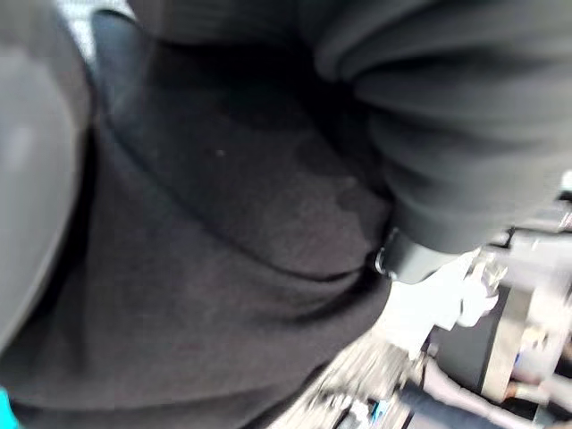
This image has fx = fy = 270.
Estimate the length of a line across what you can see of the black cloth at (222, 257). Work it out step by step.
Real size ≈ 10.6 cm
Edge pixels: (78, 218), (385, 302)
Size in pixels = √((385 - 78)² + (302 - 218)²) = 318 px
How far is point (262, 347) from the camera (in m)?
0.09
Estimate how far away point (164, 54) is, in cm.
7.9
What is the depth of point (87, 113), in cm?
7.0
